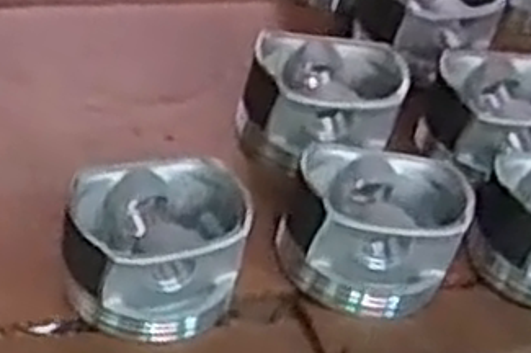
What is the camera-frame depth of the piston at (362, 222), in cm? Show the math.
Edges: (275, 233), (467, 233)
True size across the line of sight ≈ 8.7 cm
Size in the image = 467 - 275 = 192 px
Focal length ≈ 1120 px
Distance from the camera = focal length × true size / size in the image = 1120 × 8.7 / 192 = 50.8 cm
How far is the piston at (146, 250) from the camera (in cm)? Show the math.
Edges: (61, 234), (250, 233)
True size across the line of sight ≈ 8.0 cm
Size in the image = √((250 - 61)² + (234 - 233)²) = 189 px
Distance from the camera = focal length × true size / size in the image = 1120 × 8.0 / 189 = 47.4 cm
